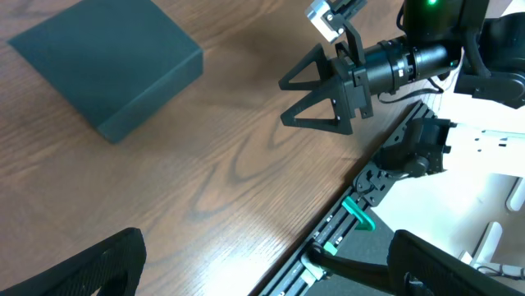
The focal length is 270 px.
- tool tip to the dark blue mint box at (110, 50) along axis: 354 millimetres
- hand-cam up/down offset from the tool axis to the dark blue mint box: up: 29 millimetres
